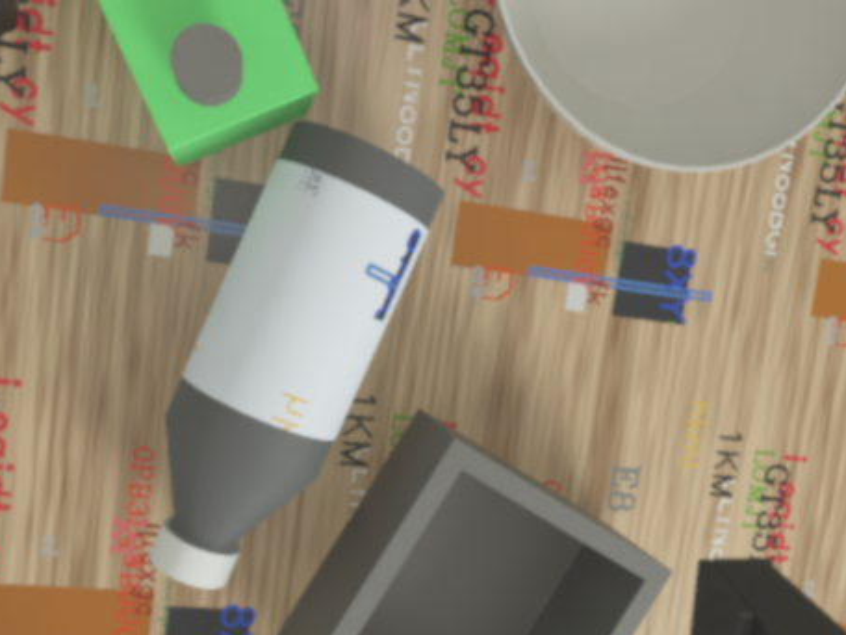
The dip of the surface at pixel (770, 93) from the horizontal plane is 51°.
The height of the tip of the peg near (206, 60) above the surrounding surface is 1.6cm.
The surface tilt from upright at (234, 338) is 50°.
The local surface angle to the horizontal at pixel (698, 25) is 0°.
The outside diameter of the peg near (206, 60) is 2.2cm.
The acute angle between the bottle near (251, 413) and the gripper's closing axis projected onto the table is 66°.
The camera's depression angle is 76°.
